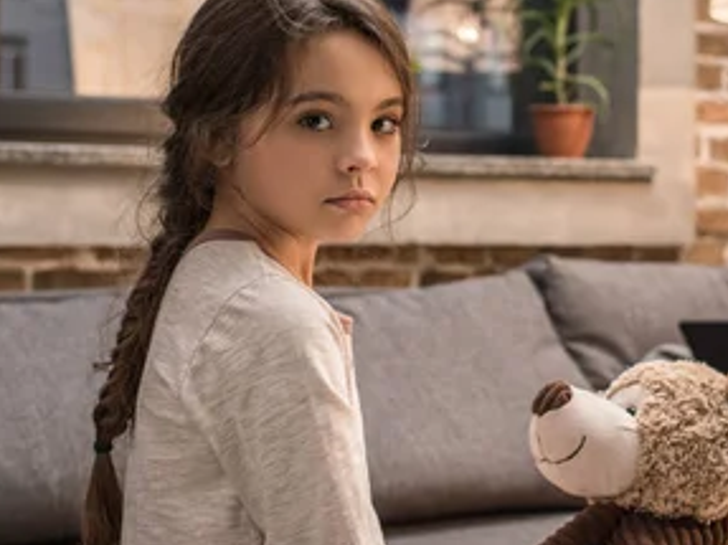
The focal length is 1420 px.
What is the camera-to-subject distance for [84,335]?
2172 millimetres

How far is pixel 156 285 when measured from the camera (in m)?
1.23

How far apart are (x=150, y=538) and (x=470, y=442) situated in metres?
1.16

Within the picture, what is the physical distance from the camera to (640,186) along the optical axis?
127 inches

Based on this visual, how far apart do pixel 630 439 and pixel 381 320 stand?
1.16m

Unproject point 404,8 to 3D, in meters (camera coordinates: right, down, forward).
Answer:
(0.10, -0.63, 3.35)

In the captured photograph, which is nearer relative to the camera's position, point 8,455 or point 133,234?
point 8,455

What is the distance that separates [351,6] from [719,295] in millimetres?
1682

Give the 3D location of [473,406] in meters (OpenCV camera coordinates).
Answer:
(0.18, 0.22, 2.30)

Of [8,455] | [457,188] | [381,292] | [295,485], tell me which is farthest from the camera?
[457,188]

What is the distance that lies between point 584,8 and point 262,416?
2.47 metres

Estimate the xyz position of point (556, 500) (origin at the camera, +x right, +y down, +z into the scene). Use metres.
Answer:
(0.32, 0.38, 2.35)

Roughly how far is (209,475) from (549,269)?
1.60 m

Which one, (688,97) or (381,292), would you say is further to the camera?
(688,97)

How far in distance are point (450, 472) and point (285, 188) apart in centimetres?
113

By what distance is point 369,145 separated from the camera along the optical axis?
45.3 inches

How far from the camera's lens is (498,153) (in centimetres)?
333

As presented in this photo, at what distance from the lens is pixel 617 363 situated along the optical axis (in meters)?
2.50

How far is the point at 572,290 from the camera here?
2574 mm

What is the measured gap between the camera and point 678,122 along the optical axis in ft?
10.8

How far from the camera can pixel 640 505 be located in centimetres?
127

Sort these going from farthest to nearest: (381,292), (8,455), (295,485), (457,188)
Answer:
1. (457,188)
2. (381,292)
3. (8,455)
4. (295,485)
